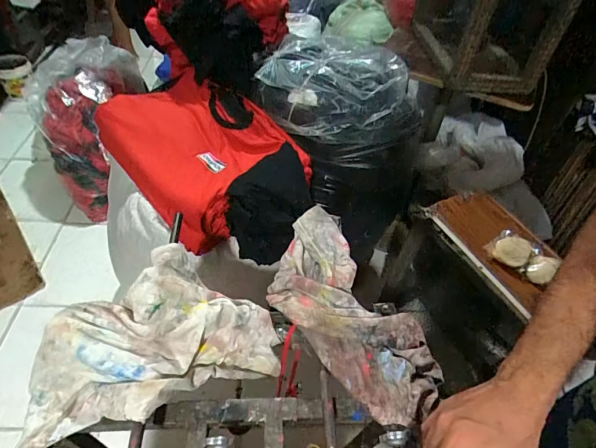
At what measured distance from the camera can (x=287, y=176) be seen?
949 mm

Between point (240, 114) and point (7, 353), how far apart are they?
1175mm

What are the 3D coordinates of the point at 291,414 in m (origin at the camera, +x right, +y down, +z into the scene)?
(-0.008, 0.257, 0.503)

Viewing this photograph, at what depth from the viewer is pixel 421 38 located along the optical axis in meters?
1.202

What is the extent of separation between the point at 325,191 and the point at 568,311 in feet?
2.753

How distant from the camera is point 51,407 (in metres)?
0.471

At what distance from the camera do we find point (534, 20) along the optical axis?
98.3 cm

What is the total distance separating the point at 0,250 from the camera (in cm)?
148.9

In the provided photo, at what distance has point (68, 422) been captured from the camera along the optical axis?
465mm

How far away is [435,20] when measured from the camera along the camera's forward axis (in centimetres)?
126.7

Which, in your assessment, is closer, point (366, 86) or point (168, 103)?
point (366, 86)

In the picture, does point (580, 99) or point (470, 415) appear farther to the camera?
point (580, 99)

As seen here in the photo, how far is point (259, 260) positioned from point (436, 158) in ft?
2.354

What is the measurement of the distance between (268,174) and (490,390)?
67.2cm

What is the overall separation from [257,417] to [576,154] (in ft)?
4.244

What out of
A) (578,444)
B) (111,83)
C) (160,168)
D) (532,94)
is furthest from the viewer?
(111,83)

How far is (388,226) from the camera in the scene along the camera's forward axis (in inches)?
58.84

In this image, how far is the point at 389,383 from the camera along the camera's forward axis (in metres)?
0.472

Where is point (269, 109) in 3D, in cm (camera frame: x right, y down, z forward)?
(-7.8, -31.5, 102.8)

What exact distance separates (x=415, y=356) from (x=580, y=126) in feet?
3.411

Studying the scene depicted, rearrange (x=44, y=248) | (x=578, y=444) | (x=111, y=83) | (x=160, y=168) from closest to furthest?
(x=578, y=444) → (x=160, y=168) → (x=44, y=248) → (x=111, y=83)

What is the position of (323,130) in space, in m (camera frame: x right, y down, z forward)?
(0.064, -0.238, 0.943)

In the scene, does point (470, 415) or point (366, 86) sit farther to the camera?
point (366, 86)
